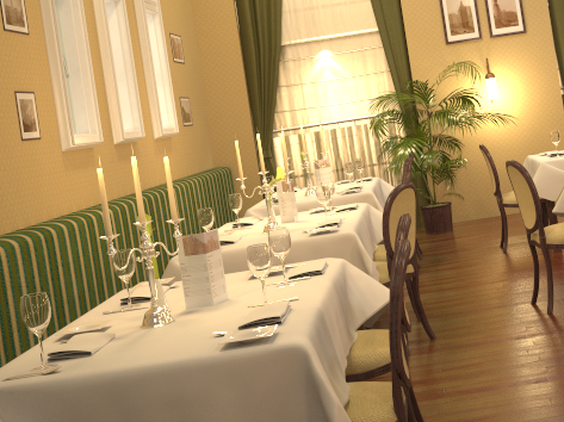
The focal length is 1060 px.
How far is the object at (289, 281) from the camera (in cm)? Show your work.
Opposite edges: (275, 287), (310, 277)
Real span ~ 14.6 cm
Apparent span = sqrt((310 - 275)**2 + (287 - 277)**2) = 36 px
Depth = focal length * real span / apparent span = 1060 * 14.6 / 36 = 429.9 cm
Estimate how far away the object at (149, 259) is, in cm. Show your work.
Opposite edges: (148, 220), (155, 323)
Real span ~ 39.1 cm
Apparent span = sqrt((155 - 148)**2 + (323 - 220)**2) = 103 px
Depth = focal length * real span / apparent span = 1060 * 39.1 / 103 = 402.4 cm
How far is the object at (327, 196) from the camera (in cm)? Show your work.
Opposite edges: (328, 182), (328, 216)
Real span ~ 22.3 cm
Apparent span = 216 - 182 = 34 px
Depth = focal length * real span / apparent span = 1060 * 22.3 / 34 = 695.2 cm
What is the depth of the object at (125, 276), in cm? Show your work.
Opposite edges: (131, 248), (128, 307)
Real span ~ 23.6 cm
Apparent span = sqrt((131 - 128)**2 + (307 - 248)**2) = 59 px
Depth = focal length * real span / apparent span = 1060 * 23.6 / 59 = 424.0 cm
